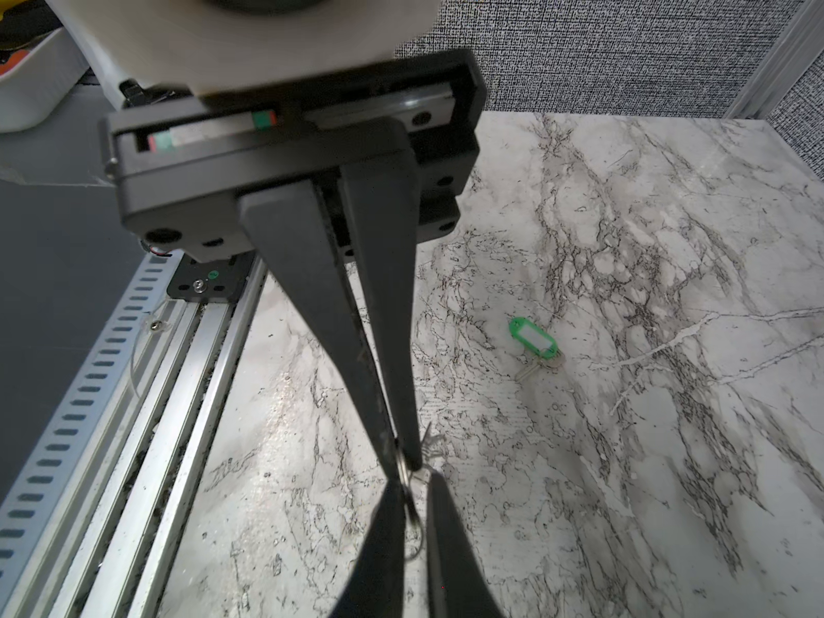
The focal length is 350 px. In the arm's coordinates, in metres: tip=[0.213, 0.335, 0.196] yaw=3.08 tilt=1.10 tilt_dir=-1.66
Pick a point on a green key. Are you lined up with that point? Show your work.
Green key: pixel (532, 338)
Spot straight below the gripper: (401, 538)
Gap right in the image ≈ 0.121 m
Gap up in the image ≈ 0.148 m
Image right, in the arm's axes = (cos(yaw), sin(yaw)) = (cos(3.08), sin(3.08)) = (-0.998, 0.062)
Image up, in the arm's axes = (-sin(yaw), cos(yaw)) = (-0.062, -0.998)
Move = gap right × image right + gap up × image up = 0.121 × (-0.998, 0.062) + 0.148 × (-0.062, -0.998) = (-0.130, -0.140) m
New position = tip + move = (0.213, 0.335) + (-0.130, -0.140) = (0.083, 0.195) m
Length of the move = √((-0.130)² + (-0.140)²) = 0.191 m
Lined up (within 0.02 m)? 0.191 ≥ 0.02, so no
